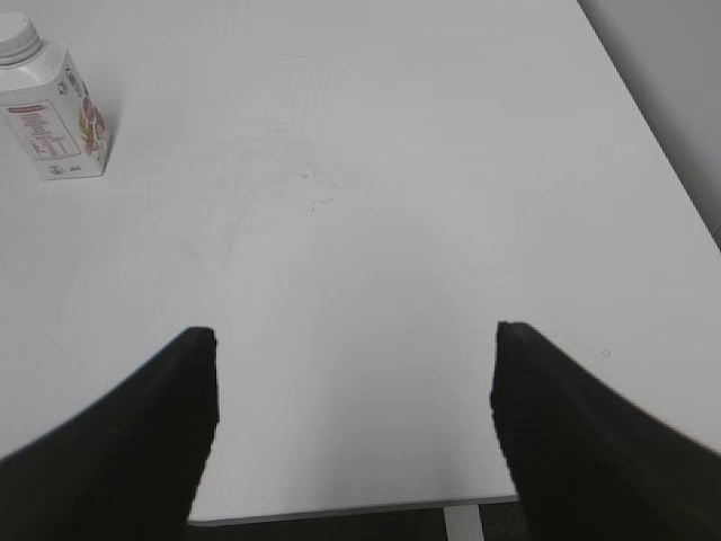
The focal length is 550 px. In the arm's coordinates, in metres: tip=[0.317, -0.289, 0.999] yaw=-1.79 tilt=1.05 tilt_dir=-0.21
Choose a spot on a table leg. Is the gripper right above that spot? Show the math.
Table leg: pixel (462, 523)
Spot straight below the gripper: (353, 540)
Error right in the picture: about 0.064 m
Error up in the picture: about 0.010 m
Picture right, in the arm's axes = (cos(yaw), sin(yaw)) = (cos(-1.79), sin(-1.79)) = (-0.217, -0.976)
Picture up, in the arm's axes = (-sin(yaw), cos(yaw)) = (0.976, -0.217)
Move = error right * picture right + error up * picture up = 0.064 * (-0.217, -0.976) + 0.010 * (0.976, -0.217) = (-0.004, -0.065) m
Target = tip + move = (0.317, -0.289) + (-0.004, -0.065) = (0.313, -0.354) m
Distance to move = sqrt((-0.004)^2 + (-0.065)^2) = 0.065 m
Lined up (within 0.02 m)? 0.065 >= 0.02, so no
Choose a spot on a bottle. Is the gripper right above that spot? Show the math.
Bottle: pixel (54, 117)
Spot straight below the gripper: (353, 540)
Error right in the picture: about -0.220 m
Error up in the picture: about 0.275 m
Picture right, in the arm's axes = (cos(yaw), sin(yaw)) = (cos(-1.79), sin(-1.79)) = (-0.217, -0.976)
Picture up, in the arm's axes = (-sin(yaw), cos(yaw)) = (0.976, -0.217)
Move = error right * picture right + error up * picture up = -0.220 * (-0.217, -0.976) + 0.275 * (0.976, -0.217) = (0.316, 0.155) m
Target = tip + move = (0.317, -0.289) + (0.316, 0.155) = (0.633, -0.134) m
Distance to move = sqrt(0.316^2 + 0.155^2) = 0.352 m
Lined up (within 0.02 m)? 0.352 >= 0.02, so no
